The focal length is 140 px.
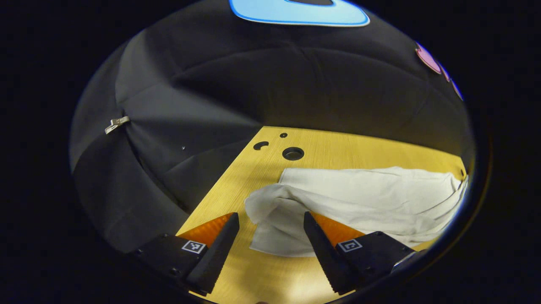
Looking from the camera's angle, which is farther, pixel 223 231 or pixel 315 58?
pixel 315 58

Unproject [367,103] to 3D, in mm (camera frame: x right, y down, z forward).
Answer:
(235, -142, 242)

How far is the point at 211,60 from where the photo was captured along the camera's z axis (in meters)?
0.238

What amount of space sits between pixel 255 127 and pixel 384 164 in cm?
42.4

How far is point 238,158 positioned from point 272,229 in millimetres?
223

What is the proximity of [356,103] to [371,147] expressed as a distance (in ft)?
0.485

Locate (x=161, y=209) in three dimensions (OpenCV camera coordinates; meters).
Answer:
(-0.490, 0.281, 0.416)

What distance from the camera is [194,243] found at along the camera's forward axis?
64mm

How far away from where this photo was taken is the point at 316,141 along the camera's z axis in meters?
0.362

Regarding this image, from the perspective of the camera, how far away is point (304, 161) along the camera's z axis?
30.3 cm

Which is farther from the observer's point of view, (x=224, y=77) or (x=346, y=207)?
(x=224, y=77)

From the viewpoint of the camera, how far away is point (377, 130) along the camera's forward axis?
0.300 m

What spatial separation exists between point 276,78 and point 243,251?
0.391 meters

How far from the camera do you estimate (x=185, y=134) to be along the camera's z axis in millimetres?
413

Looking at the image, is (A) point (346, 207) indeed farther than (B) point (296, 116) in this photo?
No

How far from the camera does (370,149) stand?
0.299m

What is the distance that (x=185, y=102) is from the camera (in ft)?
1.158
